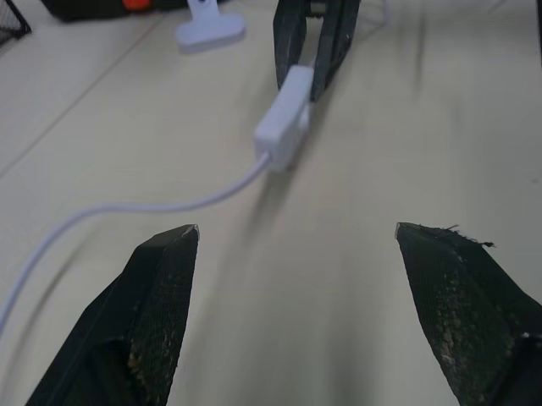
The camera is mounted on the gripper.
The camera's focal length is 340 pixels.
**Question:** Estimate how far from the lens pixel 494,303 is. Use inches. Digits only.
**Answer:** 2.4

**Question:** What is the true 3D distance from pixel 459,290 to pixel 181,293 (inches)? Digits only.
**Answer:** 2.5

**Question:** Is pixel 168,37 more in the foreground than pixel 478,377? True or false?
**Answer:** false

